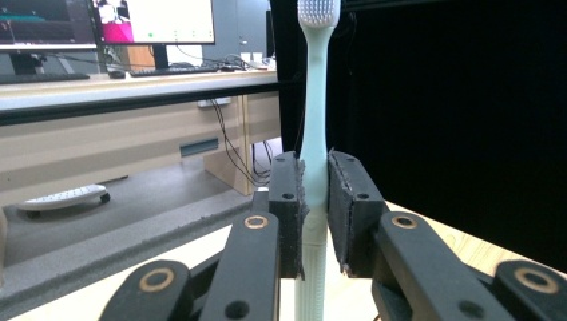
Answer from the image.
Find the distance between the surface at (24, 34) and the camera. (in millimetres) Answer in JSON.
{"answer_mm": 1239}
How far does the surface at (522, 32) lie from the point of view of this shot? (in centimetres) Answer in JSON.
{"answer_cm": 72.6}
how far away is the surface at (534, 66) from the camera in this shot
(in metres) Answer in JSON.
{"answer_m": 0.719}
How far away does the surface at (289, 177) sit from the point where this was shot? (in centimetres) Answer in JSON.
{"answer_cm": 8.8}
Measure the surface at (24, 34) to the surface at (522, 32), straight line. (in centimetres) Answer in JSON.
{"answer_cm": 180.1}
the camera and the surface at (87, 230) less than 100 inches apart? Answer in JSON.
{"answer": true}
